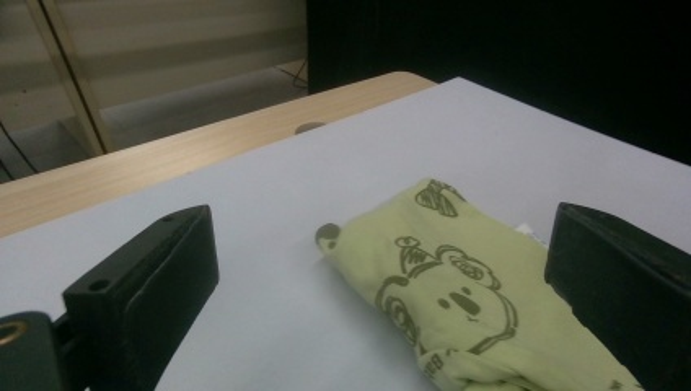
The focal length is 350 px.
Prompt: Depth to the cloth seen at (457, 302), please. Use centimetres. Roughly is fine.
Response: 17 cm.

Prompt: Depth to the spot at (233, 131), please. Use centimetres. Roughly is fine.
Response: 39 cm.

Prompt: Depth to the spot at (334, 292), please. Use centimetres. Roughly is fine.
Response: 21 cm.

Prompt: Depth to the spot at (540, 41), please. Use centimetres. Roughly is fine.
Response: 82 cm.

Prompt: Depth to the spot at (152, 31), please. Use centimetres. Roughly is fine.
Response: 117 cm.

